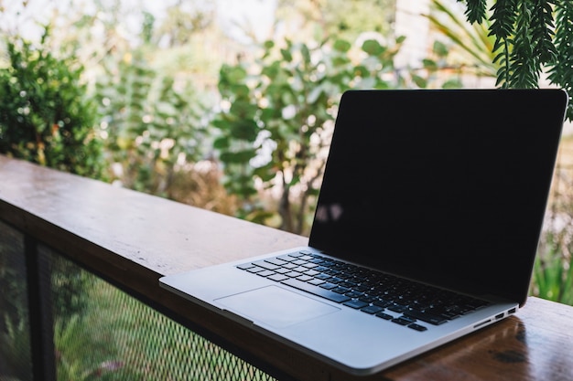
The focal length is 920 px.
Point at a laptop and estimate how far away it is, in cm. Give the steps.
Position in the image: (405, 229)
Opposite edges: (259, 331), (567, 103)
Apparent size = sqrt((567 - 259)^2 + (331 - 103)^2) = 383 px
Physical size ≈ 40.4 cm
Depth = focal length * physical size / apparent size = 920 * 40.4 / 383 = 97.0 cm
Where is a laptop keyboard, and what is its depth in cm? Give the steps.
Position in the image: (365, 289)
Opposite edges: (239, 265), (484, 305)
Apparent size = sqrt((484 - 239)^2 + (305 - 265)^2) = 248 px
Physical size ≈ 25.7 cm
Depth = focal length * physical size / apparent size = 920 * 25.7 / 248 = 95.3 cm
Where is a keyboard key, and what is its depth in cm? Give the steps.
Position in the image: (317, 291)
Opposite edges: (283, 281), (349, 300)
Apparent size = sqrt((349 - 283)^2 + (300 - 281)^2) = 69 px
Physical size ≈ 7.0 cm
Depth = focal length * physical size / apparent size = 920 * 7.0 / 69 = 93.3 cm
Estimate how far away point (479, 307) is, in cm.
90.4
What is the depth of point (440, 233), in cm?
98.4
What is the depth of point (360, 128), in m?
1.107
